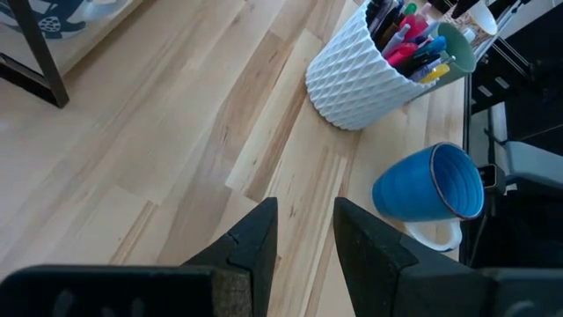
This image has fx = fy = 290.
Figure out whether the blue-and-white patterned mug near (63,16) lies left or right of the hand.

left

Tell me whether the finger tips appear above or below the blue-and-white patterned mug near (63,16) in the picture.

below

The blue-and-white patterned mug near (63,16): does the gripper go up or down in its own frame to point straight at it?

up

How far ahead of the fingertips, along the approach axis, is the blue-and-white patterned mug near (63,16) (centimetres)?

12.5

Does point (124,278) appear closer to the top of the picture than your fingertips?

no

